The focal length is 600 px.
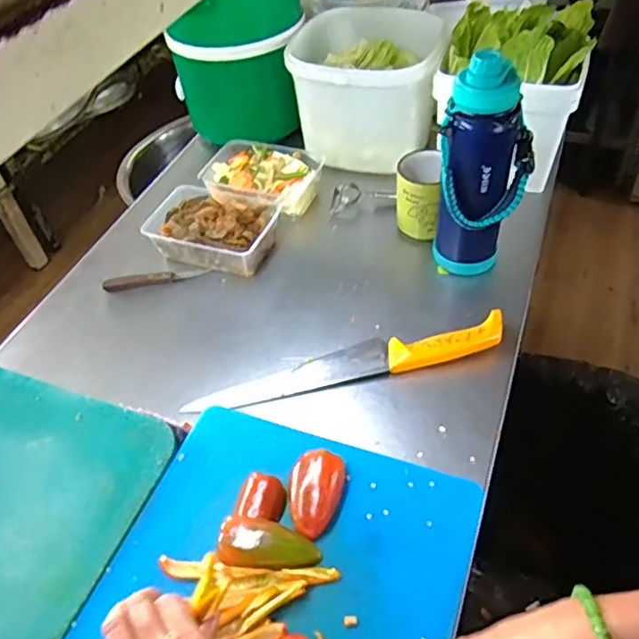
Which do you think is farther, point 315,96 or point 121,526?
point 315,96

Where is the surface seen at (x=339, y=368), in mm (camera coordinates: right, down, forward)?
(23, 56, 682)

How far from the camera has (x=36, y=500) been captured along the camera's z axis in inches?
23.07

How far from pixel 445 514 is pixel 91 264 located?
0.57 metres

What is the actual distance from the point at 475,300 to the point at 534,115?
9.98 inches

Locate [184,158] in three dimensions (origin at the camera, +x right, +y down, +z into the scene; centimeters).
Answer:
(-22.8, -27.2, 100.9)

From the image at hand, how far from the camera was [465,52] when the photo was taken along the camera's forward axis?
797 millimetres

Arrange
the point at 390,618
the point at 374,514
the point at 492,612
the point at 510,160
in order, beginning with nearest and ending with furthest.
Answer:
the point at 390,618, the point at 374,514, the point at 510,160, the point at 492,612

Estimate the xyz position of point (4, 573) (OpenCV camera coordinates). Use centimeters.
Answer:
(-28.7, 23.1, 54.1)

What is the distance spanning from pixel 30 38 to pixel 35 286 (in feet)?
7.27

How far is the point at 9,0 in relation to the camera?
158mm

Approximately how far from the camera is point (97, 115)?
83.56 inches

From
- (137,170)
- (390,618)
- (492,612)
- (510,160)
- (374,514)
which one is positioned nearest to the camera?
(390,618)

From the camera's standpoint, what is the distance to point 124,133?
2254mm

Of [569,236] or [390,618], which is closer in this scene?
[390,618]

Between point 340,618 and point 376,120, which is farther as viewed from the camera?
point 376,120

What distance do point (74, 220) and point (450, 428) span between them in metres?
1.96

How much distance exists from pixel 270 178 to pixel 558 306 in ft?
3.79

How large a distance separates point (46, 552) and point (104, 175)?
6.393 ft

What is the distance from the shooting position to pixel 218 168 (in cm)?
89.5

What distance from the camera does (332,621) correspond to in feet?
1.61

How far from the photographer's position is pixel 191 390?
0.69 meters

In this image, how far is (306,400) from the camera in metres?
0.66
